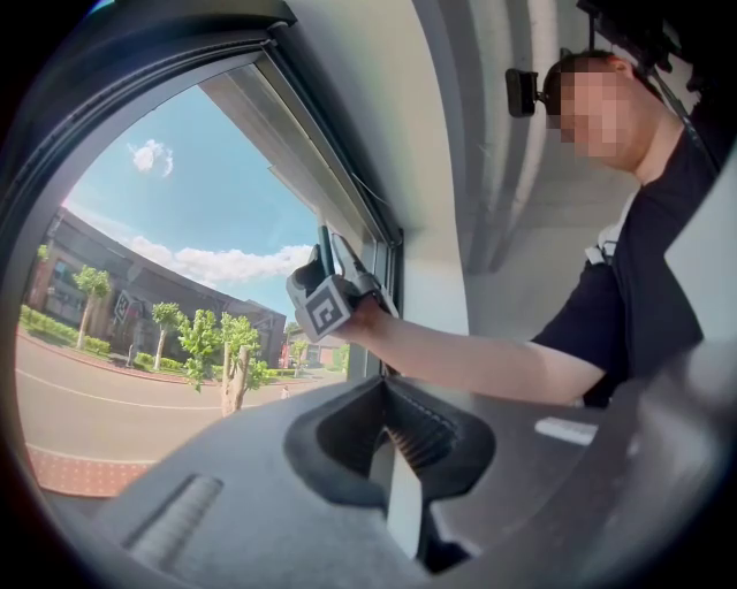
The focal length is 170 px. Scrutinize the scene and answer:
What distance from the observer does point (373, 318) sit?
0.219m

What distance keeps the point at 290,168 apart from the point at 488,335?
1.706 meters

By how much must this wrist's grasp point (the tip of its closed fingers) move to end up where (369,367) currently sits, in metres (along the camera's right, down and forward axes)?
(-0.033, 0.206, 0.462)

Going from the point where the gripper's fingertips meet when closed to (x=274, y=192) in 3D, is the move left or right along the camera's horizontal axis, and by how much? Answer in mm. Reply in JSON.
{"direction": "left", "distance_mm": 284}

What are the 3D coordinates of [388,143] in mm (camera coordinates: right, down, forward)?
(36, -443, 424)

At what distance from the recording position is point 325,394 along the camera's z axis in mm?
78

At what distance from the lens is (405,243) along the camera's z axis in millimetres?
774

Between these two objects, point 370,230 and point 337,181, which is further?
point 370,230

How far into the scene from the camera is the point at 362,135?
0.402 metres

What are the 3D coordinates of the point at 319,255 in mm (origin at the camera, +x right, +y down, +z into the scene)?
(-93, -60, 277)

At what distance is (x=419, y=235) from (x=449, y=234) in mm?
134

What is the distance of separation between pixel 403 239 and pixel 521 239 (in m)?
1.458

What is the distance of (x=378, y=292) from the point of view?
0.233 m

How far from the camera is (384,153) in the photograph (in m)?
0.457

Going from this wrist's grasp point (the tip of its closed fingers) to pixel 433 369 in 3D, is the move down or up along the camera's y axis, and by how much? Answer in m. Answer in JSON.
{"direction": "down", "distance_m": 0.043}

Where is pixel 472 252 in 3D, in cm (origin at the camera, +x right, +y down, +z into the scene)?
(76.8, -31.8, 127.4)

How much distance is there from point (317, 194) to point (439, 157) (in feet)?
1.337

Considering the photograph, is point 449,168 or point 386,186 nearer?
point 449,168

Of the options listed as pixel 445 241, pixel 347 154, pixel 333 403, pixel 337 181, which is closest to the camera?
pixel 333 403

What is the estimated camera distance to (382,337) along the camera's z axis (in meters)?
0.214

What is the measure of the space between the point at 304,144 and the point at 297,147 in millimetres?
21

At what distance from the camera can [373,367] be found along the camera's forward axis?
1.856 feet

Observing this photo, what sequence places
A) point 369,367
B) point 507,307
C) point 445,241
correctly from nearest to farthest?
1. point 369,367
2. point 445,241
3. point 507,307

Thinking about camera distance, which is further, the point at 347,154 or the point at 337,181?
the point at 337,181

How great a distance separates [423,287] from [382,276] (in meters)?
0.164

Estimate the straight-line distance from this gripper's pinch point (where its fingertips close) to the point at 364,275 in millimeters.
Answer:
144

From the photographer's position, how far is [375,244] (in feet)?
2.470
